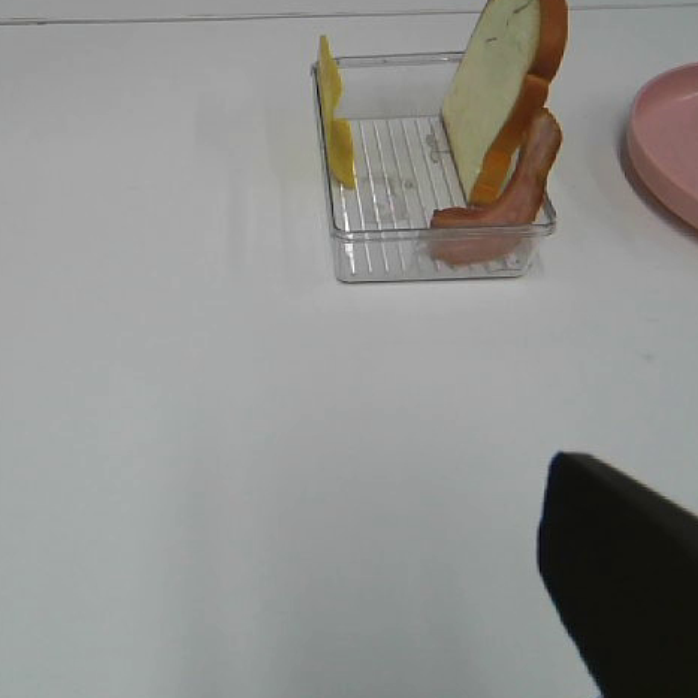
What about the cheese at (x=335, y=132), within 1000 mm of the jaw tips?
yes
